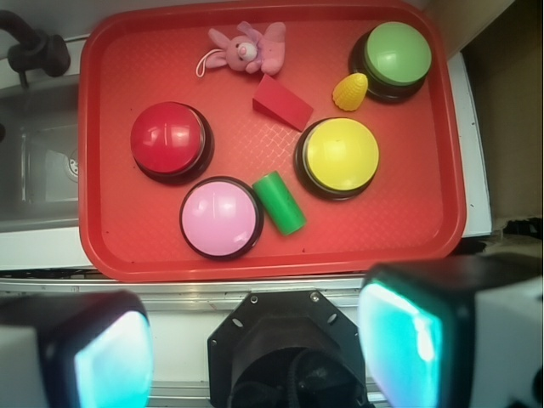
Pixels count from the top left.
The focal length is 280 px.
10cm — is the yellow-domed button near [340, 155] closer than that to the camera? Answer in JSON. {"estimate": false}
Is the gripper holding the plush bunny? No, it isn't.
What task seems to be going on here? The gripper seems to be positioned over a tray to pick up small toys or press buttons.
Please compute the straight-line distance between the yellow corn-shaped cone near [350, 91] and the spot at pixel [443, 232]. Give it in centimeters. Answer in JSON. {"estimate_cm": 18.1}
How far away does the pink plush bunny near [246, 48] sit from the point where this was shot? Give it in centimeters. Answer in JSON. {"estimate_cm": 28.0}
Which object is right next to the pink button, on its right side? The green cylinder block
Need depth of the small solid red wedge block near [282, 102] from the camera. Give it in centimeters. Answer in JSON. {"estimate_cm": 29.2}
